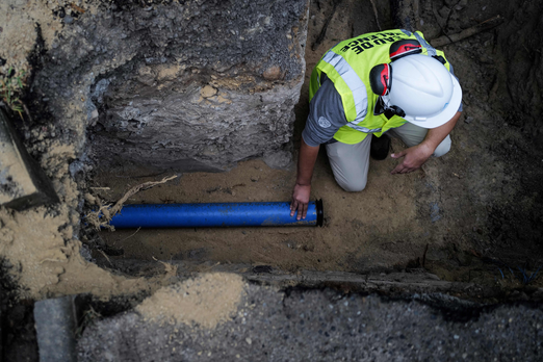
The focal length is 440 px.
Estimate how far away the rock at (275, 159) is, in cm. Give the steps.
Edge pixels: (262, 158), (292, 158)
Physical size: about 22.6 cm
Size in the image = 292 - 262 = 30 px
Distance = focal length * physical size / size in the image = 440 * 22.6 / 30 = 331.5 cm
